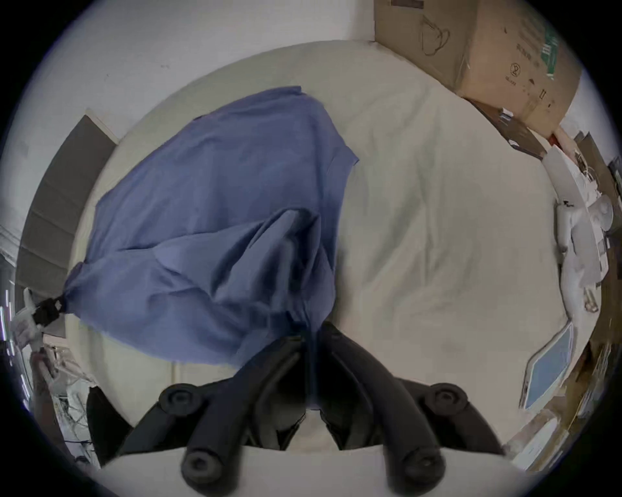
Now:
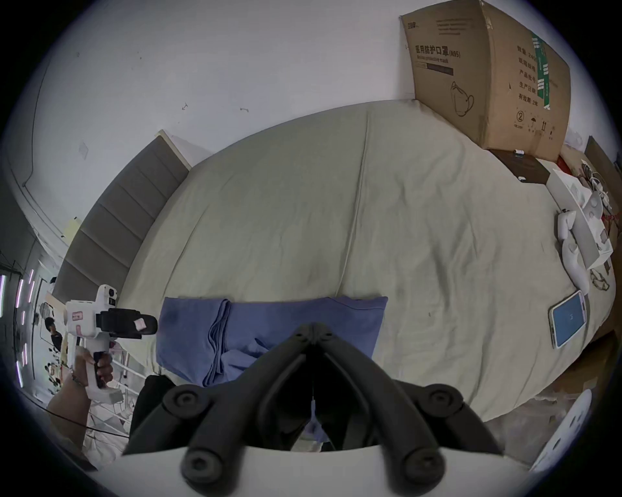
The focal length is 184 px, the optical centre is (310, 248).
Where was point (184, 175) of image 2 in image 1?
[111, 150]
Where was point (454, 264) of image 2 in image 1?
[371, 299]
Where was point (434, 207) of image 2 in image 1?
[354, 169]
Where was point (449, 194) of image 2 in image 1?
[390, 148]
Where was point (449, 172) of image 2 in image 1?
[397, 114]
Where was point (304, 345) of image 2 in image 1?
on the gripper
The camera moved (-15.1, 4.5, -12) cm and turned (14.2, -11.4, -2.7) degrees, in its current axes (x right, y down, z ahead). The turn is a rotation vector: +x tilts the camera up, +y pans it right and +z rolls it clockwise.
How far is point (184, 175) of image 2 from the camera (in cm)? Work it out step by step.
In image 1: (111, 150)
Lens distortion: too large to triangulate
Estimated depth ≈ 100.7 cm
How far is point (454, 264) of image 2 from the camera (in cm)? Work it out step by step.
In image 1: (371, 299)
Lens distortion: too large to triangulate
Estimated depth ≈ 22.4 cm
